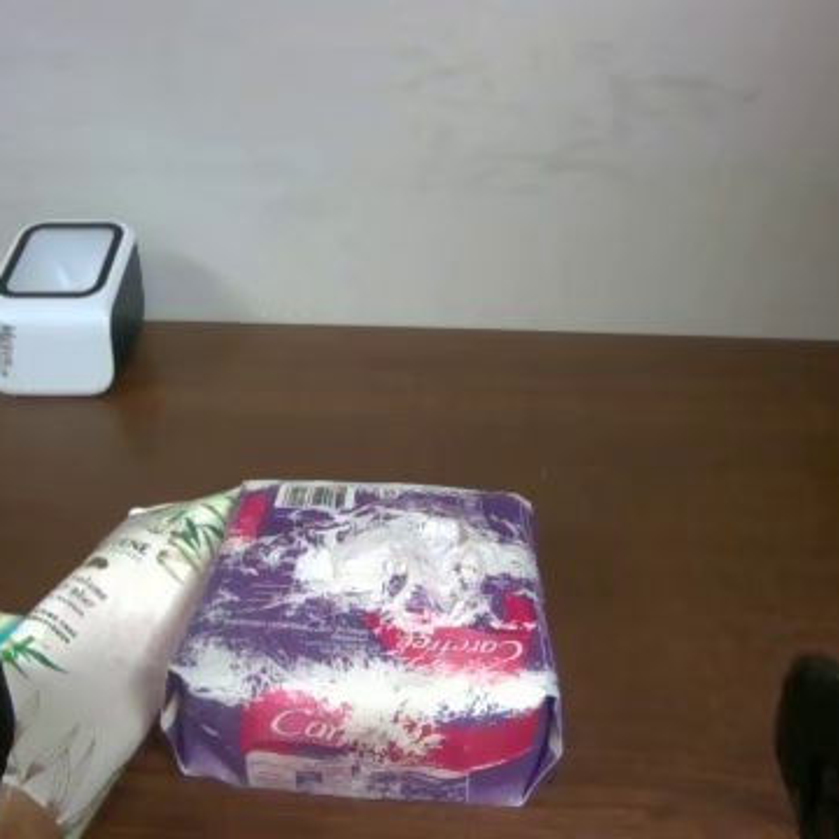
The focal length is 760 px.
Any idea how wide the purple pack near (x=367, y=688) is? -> 121 mm
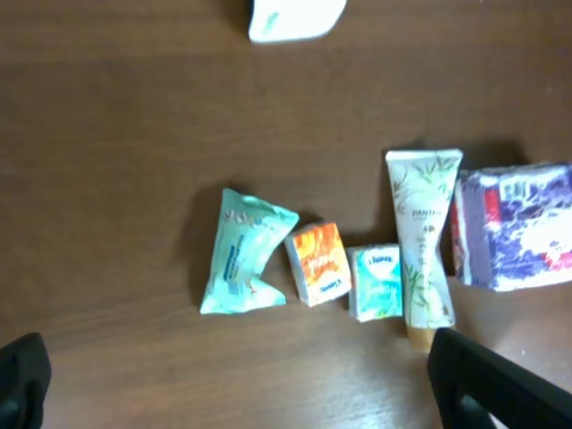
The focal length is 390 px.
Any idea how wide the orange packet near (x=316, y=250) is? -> 57 mm
